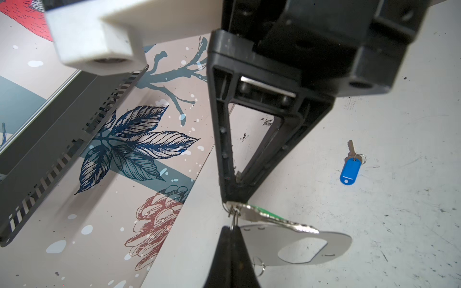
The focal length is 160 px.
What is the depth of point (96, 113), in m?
0.32
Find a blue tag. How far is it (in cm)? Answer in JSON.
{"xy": [349, 173], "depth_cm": 28.4}
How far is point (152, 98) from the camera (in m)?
0.54
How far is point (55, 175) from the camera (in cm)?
29.6
